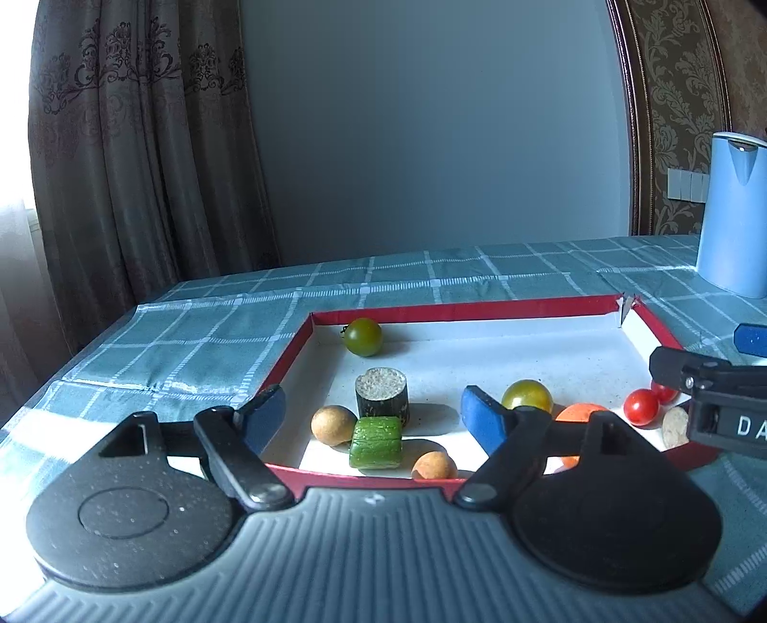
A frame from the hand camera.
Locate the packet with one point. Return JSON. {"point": null}
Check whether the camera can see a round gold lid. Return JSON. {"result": false}
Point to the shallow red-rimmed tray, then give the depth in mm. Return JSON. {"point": [460, 309], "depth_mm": 325}
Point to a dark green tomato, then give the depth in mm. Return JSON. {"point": [363, 337], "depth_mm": 311}
